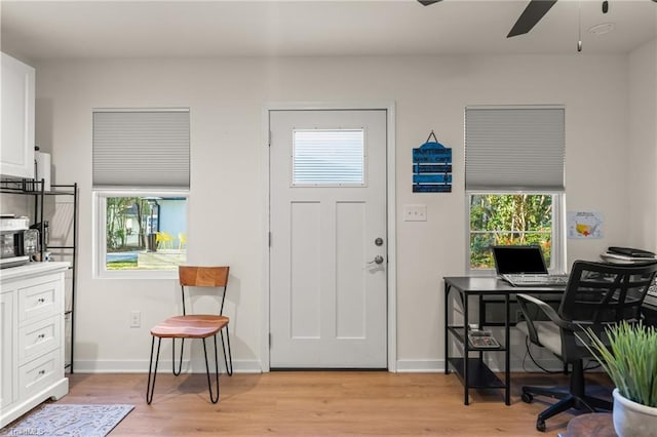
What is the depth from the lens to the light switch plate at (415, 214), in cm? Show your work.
Edges: (403, 213), (427, 213)
True size across the view ~ 18.3 cm
Size in the image = 427 - 403 = 24 px
Focal length ~ 400 px
Depth = focal length * true size / size in the image = 400 * 18.3 / 24 = 305.0 cm
